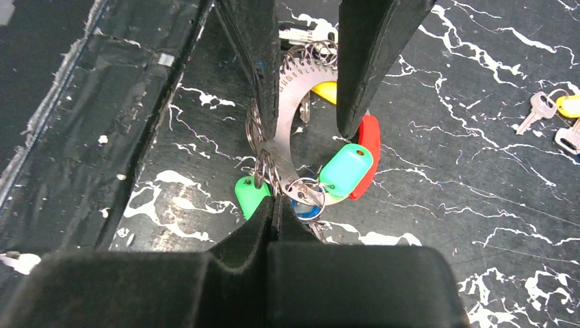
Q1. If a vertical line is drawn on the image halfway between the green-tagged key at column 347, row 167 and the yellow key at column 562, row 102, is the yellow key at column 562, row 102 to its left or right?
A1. right

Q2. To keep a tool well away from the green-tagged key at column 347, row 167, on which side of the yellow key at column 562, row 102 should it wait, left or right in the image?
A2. right

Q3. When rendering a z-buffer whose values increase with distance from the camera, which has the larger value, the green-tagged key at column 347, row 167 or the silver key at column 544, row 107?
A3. the silver key

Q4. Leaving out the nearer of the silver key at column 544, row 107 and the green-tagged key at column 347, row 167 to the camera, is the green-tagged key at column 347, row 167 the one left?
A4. no

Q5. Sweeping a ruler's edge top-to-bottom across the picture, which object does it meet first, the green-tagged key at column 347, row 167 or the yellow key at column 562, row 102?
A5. the yellow key

